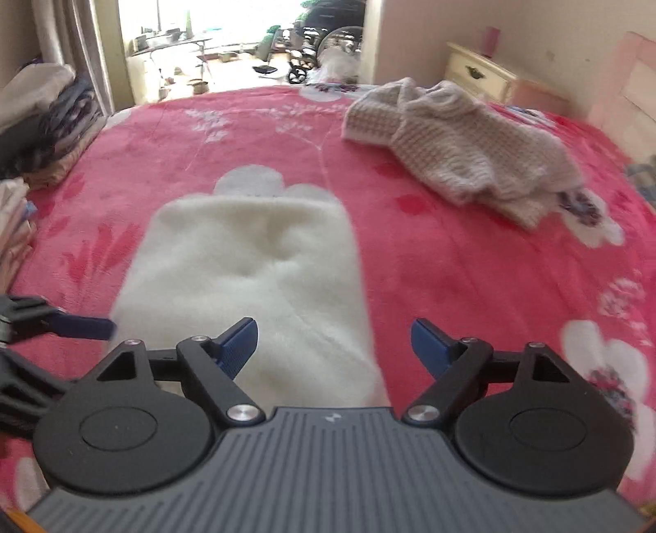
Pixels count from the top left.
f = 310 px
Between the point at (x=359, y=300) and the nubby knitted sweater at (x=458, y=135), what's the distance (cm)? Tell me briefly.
The distance of the point at (x=359, y=300) from the nubby knitted sweater at (x=458, y=135) is about 37.6cm.
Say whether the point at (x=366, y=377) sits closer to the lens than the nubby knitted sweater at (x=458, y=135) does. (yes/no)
Yes
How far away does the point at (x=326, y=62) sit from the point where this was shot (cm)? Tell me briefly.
From the lens, the point at (x=326, y=62) is about 168.2cm away.
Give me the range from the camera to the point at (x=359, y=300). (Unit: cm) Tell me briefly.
In this image, the depth of the point at (x=359, y=300) is roughly 22.5cm.
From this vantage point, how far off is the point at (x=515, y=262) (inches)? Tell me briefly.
The point at (x=515, y=262) appears at a camera distance of 14.0in.
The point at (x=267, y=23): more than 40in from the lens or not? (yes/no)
Yes
